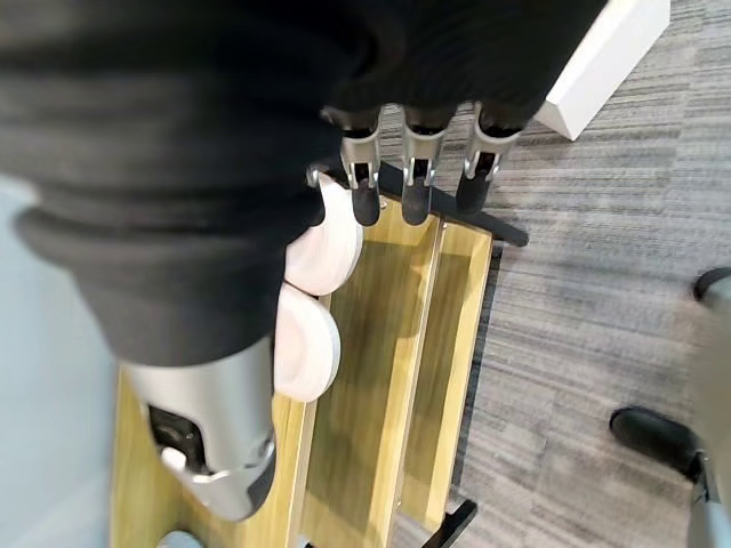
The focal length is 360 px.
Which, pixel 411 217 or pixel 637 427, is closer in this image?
pixel 411 217

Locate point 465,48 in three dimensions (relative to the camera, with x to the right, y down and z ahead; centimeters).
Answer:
(1.9, -4.1, 5.9)

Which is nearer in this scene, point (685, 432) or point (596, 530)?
point (685, 432)

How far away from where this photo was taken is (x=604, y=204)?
1.794 feet

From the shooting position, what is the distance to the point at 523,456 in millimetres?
612

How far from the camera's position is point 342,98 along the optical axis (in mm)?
69

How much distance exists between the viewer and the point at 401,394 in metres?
0.446

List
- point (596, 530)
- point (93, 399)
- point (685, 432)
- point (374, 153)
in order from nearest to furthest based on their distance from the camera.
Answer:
point (374, 153) → point (93, 399) → point (685, 432) → point (596, 530)

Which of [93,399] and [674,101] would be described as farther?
[674,101]

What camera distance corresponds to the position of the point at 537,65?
66 mm

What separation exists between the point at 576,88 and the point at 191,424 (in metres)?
0.607

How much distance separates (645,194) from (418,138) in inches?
22.52

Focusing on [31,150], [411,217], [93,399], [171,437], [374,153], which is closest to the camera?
[31,150]

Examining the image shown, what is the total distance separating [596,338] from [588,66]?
38.0 cm

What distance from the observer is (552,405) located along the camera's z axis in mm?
586

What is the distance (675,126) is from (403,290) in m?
0.458

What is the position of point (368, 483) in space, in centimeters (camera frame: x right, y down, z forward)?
(2.5, 25.1, 47.3)

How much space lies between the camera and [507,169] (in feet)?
2.089

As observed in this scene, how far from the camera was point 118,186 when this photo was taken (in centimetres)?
4.4

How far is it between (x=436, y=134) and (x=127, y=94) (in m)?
0.101

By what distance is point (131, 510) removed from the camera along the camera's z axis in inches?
15.21

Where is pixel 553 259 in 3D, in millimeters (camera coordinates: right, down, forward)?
(336, -56, 589)

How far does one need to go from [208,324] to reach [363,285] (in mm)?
422
